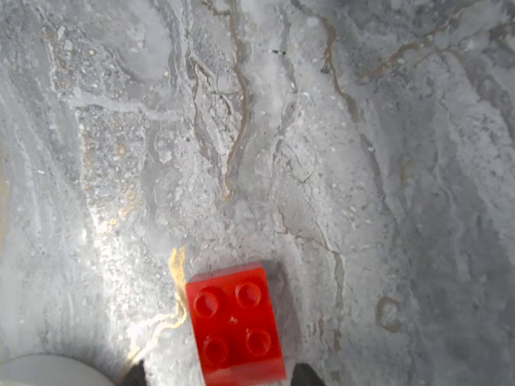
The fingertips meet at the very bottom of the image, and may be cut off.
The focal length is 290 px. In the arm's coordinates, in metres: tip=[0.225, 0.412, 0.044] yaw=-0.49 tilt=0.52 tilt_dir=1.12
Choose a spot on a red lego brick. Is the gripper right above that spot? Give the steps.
Red lego brick: at (231, 307)
Where the gripper would land: (225, 361)
Error right in the picture ≈ 0.001 m
Error up in the picture ≈ 0.019 m
Picture right, in the arm's axes = (cos(yaw), sin(yaw)) = (cos(-0.49), sin(-0.49)) = (0.882, -0.471)
Picture up, in the arm's axes = (-sin(yaw), cos(yaw)) = (0.471, 0.882)
Move = error right × picture right + error up × picture up = 0.001 × (0.882, -0.471) + 0.019 × (0.471, 0.882) = (0.010, 0.016) m
Goal = tip + move = (0.225, 0.412) + (0.010, 0.016) = (0.235, 0.428) m
Length of the move = √(0.010² + 0.016²) = 0.019 m
Lined up (within 0.02 m)? 0.019 < 0.02, so yes
